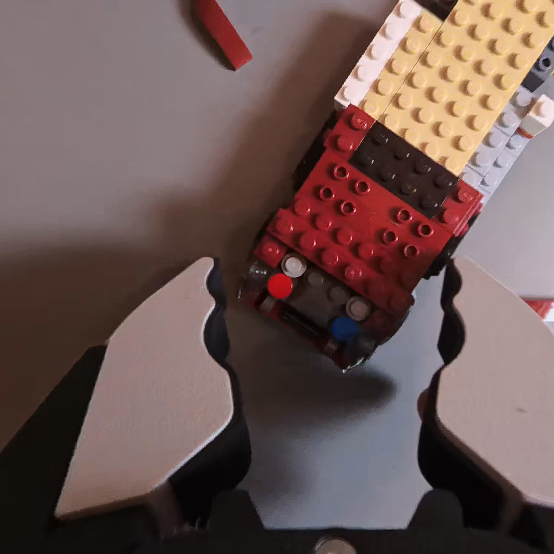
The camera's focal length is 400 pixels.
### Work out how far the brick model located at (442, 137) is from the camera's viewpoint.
12.7cm

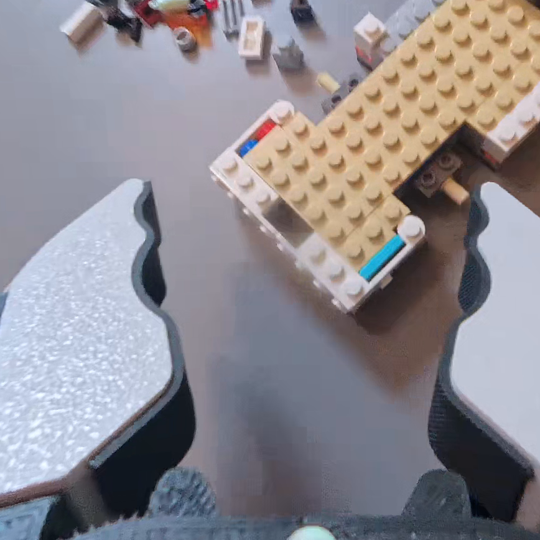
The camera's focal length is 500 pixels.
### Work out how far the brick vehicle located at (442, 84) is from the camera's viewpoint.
14.5cm

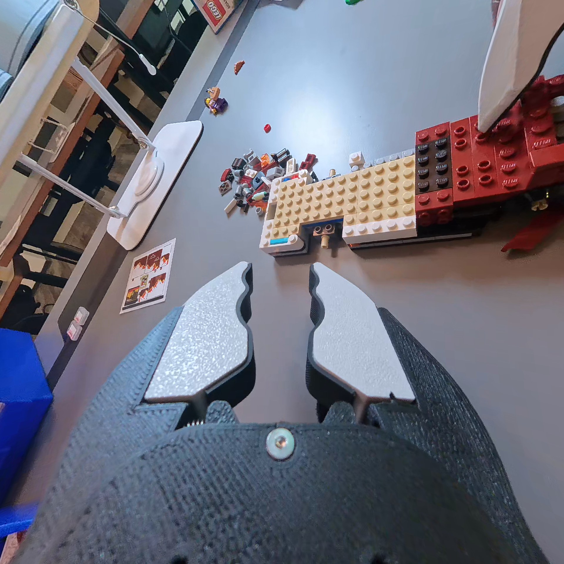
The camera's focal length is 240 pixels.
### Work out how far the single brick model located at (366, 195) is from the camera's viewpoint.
14.4cm

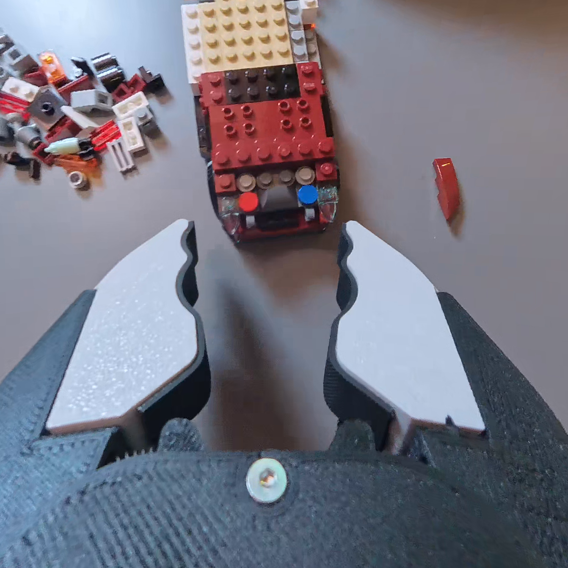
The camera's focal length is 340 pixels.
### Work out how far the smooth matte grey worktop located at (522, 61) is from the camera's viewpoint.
17.5cm

